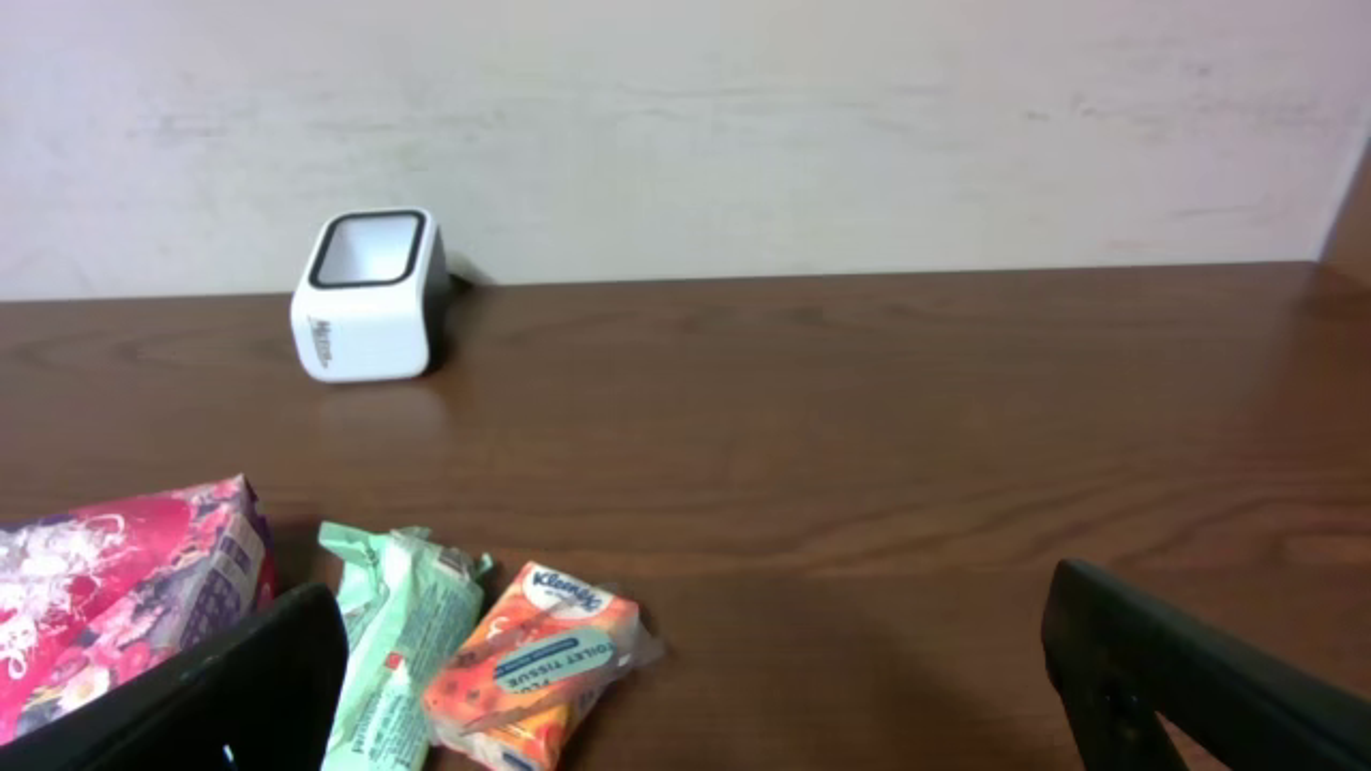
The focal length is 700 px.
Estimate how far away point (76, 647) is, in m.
0.224
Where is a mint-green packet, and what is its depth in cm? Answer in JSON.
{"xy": [408, 587], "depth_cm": 26.8}
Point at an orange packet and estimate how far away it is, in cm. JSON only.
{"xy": [517, 688], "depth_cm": 23.3}
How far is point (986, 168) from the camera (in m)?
0.561
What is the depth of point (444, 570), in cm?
28.2
